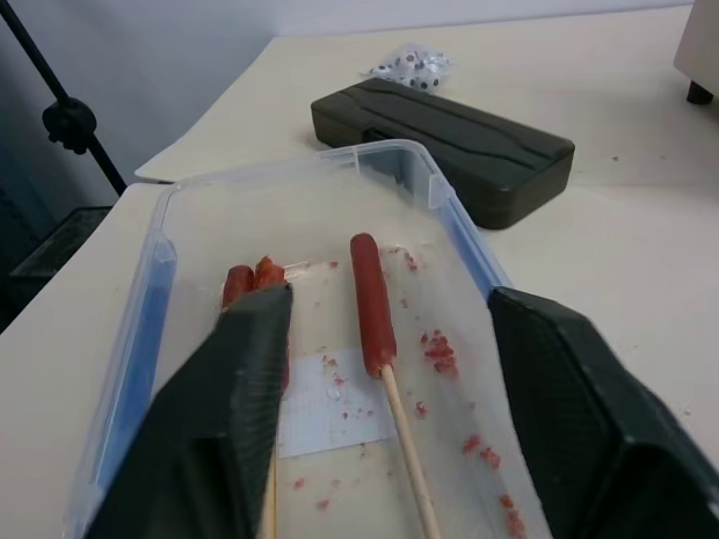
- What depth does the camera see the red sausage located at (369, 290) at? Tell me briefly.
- Roughly 229 millimeters from the viewpoint.
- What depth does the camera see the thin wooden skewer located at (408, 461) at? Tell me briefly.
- Roughly 172 millimeters from the viewpoint.
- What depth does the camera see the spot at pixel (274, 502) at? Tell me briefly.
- Roughly 172 millimeters from the viewpoint.
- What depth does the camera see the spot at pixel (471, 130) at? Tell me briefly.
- Roughly 321 millimeters from the viewpoint.
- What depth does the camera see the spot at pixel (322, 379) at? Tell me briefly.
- Roughly 212 millimeters from the viewpoint.
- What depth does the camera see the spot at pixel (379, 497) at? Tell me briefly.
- Roughly 170 millimeters from the viewpoint.
